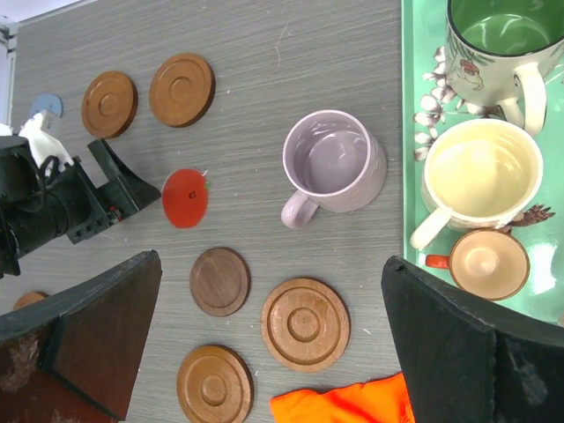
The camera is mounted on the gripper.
Q: Camera-to-pixel 58,51 range, in m? Roughly is fine.
A: 0.67
Q: Does pixel 267,324 sit beyond the 1 m mark from the camera? Yes or no?
A: no
Q: Let me check the distance from pixel 433,52 to pixel 58,51. (in m) Roughly is fine.
A: 0.63
Q: For my depth test, please say which of pixel 495,272 and pixel 433,52 is the farther object.
A: pixel 433,52
Q: What is the direct line distance between pixel 495,272 and pixel 216,376, in m? Roughly is fine.
A: 0.35
